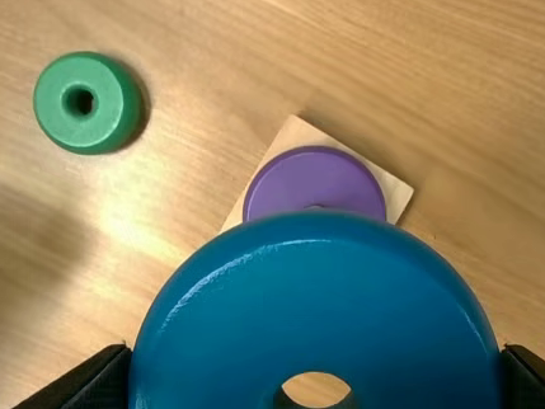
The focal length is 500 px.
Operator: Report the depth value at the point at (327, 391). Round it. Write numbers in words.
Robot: thirty-one centimetres
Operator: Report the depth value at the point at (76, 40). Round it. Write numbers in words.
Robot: thirty centimetres
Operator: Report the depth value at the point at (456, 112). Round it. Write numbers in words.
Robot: twenty-nine centimetres
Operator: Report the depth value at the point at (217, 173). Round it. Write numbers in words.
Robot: thirty centimetres
